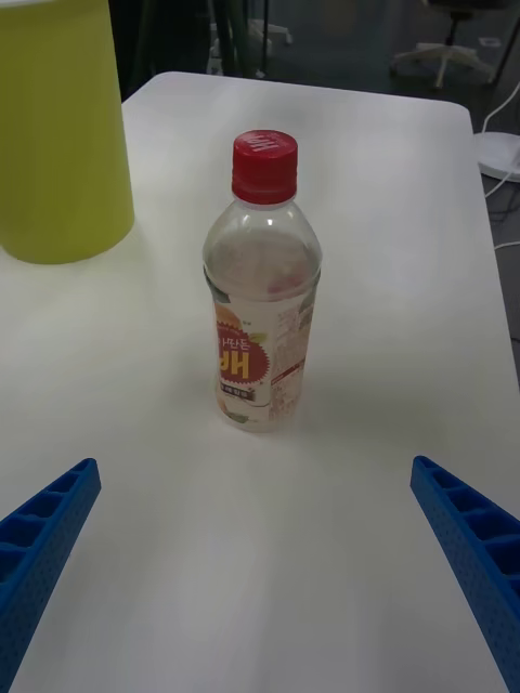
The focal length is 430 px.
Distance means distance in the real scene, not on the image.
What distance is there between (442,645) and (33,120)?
475 millimetres

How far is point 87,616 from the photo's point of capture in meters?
0.251

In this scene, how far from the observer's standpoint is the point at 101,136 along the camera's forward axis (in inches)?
15.77

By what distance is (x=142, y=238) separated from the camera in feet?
1.622

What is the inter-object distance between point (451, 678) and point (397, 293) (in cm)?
31.9

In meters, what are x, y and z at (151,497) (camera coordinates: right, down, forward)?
(-0.075, 0.105, 0.299)

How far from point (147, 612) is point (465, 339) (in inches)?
13.55

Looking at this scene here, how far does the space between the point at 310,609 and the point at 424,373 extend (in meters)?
0.214

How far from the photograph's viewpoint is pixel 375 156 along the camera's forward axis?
64.1 cm

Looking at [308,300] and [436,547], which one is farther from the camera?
[436,547]

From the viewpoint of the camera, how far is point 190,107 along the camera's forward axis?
2.457 feet

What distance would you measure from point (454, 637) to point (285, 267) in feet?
0.774

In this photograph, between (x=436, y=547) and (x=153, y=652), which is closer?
(x=153, y=652)

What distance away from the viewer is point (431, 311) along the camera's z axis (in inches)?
16.73

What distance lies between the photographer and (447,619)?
0.253 metres

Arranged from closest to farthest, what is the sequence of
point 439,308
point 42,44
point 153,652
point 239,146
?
point 239,146 → point 153,652 → point 42,44 → point 439,308

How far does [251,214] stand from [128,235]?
0.335 m

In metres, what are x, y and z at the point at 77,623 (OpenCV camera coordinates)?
(-0.107, 0.162, 0.249)

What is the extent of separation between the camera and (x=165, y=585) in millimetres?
263

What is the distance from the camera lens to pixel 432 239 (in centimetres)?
50.5

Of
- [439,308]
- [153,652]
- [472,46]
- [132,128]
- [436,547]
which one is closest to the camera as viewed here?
[153,652]

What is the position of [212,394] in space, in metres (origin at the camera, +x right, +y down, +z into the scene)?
(-0.038, 0.038, 0.356)

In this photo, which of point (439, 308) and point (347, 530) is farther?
point (439, 308)
